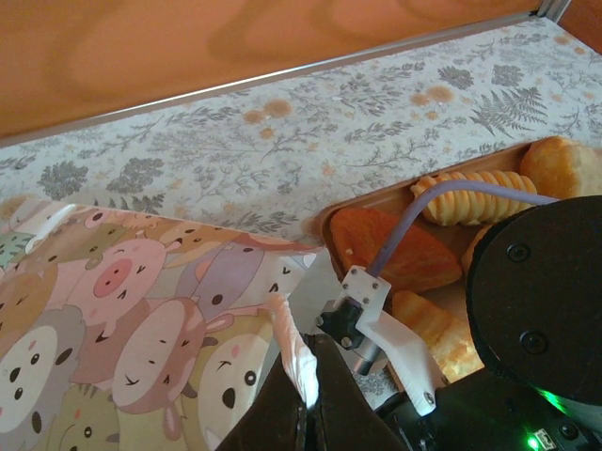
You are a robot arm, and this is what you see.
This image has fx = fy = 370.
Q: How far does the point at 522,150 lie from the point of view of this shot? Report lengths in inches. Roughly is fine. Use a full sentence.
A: The point at 522,150 appears at a camera distance of 20 inches.
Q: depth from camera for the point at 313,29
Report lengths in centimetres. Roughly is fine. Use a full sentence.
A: From the lens, the point at 313,29 is about 59 centimetres away.
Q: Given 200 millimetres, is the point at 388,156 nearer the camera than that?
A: no
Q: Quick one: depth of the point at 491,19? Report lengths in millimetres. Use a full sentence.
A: Along the camera's viewing axis, the point at 491,19 is 730 millimetres out.
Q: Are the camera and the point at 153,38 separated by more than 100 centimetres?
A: no
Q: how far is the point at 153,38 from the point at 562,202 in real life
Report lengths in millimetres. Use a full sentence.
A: The estimated distance from the point at 153,38 to the point at 562,202 is 541 millimetres.
